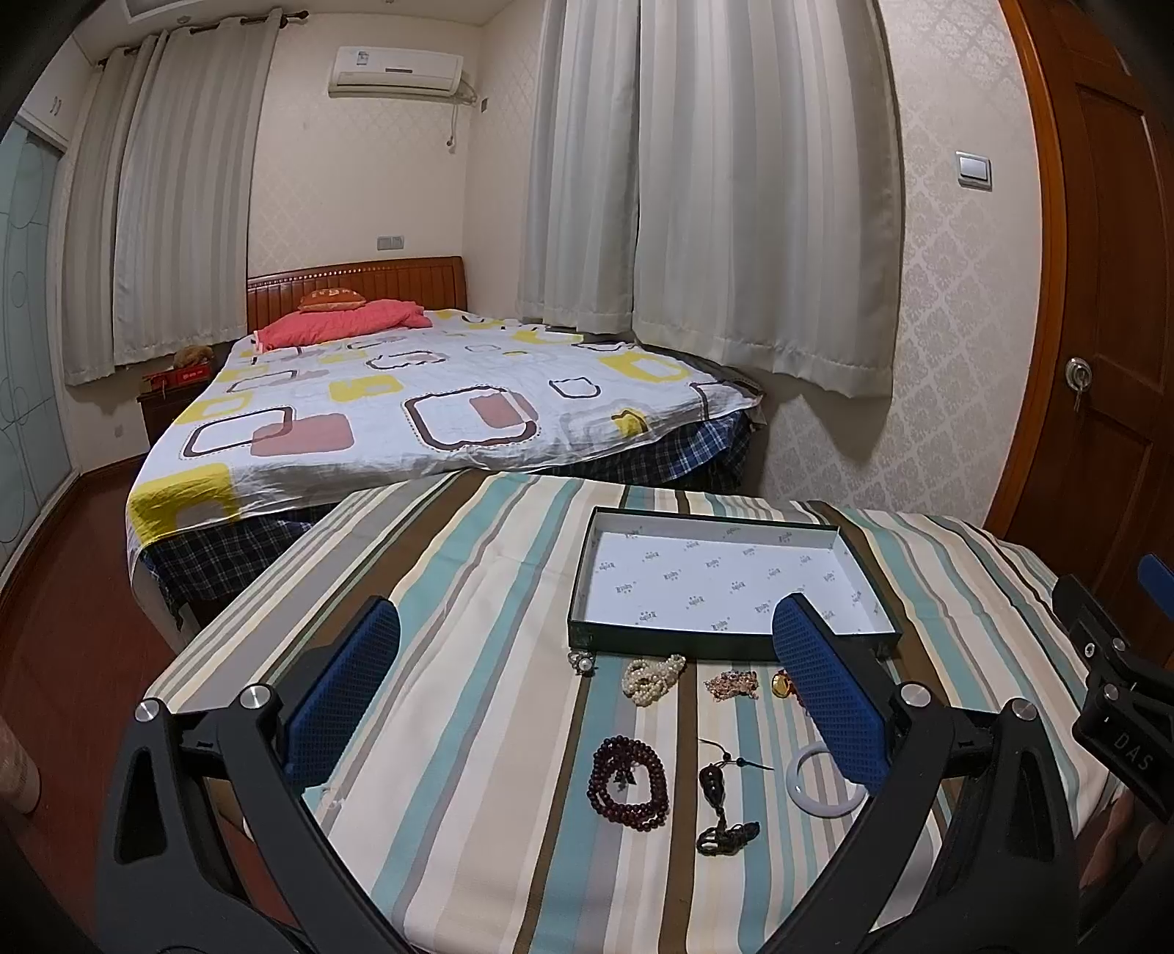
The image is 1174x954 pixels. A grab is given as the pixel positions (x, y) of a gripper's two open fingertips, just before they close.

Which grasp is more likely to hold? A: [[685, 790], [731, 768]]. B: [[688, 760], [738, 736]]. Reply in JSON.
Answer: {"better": "A", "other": "misses"}

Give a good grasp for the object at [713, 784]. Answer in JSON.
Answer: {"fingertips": [[688, 793], [732, 772]]}

